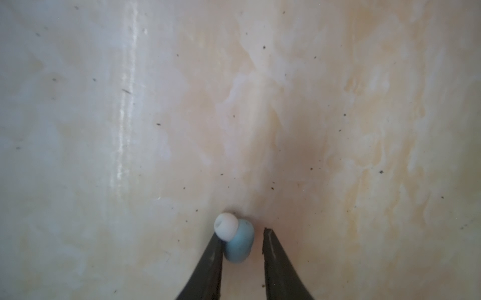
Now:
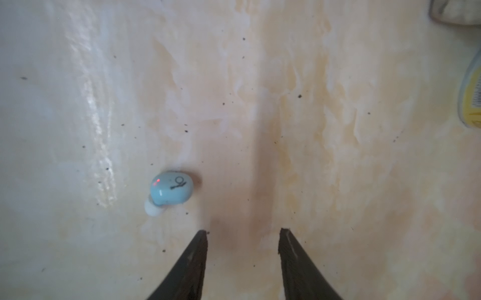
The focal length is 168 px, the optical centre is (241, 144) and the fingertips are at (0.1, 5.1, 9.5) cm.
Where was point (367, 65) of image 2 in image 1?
[451, 152]
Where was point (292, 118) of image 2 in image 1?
[369, 191]
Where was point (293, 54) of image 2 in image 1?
[385, 134]
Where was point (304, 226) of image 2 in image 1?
[354, 296]
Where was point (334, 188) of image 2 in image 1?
[391, 265]
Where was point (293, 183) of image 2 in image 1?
[354, 252]
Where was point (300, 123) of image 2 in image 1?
[375, 197]
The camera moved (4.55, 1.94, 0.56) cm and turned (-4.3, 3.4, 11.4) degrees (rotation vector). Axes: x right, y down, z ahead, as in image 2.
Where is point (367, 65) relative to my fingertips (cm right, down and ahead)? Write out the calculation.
Match in image 1: (451, 152)
Lens distortion: small
Corrected for the turn = (451, 152) rotated by (4.3, -3.4, -11.4) degrees = (425, 101)
Disparity in x = 425 - 367 = 58 px
Pixels from centre = 425 - 241 = 184 px
Depth = (focal length * move right - pixels from centre * move ahead) / disparity = (168 * 4.55 - 184 * 0.56) / 58 = (764.4 - 103.04) / 58 = 661.36 / 58 = 11.4 cm
Right of the camera ≈ 8.5 cm
Down from the camera ≈ -5.0 cm
Offset = (right, down, depth) - fingertips = (8.5, -5.0, 11.4) - (0.1, 5.1, 9.5) = (8.4, -10.1, 1.9) cm
Between the fingers? no
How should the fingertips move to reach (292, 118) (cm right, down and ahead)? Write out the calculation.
Match in image 1: (369, 191)
Lens distortion: small
Corrected for the turn = (369, 191) rotated by (4.3, -3.4, -11.4) degrees = (358, 152)
Disparity in x = 358 - 292 = 66 px
Pixels from centre = 358 - 241 = 117 px
Depth = (focal length * move right - pixels from centre * move ahead) / disparity = (168 * 4.55 - 117 * 0.56) / 66 = (764.4 - 65.52) / 66 = 698.88 / 66 = 10.6 cm
Right of the camera = (x - centre x) * depth / focal length = (292 - 241) * 10.6 / 168 = 3.2 cm
Down from the camera = (y - centre y) * depth / focal length = (118 - 144) * 10.6 / 168 = -1.6 cm
Offset = (right, down, depth) - fingertips = (3.2, -1.6, 10.6) - (0.1, 5.1, 9.5) = (3.1, -6.7, 1.1) cm
Between the fingers? no
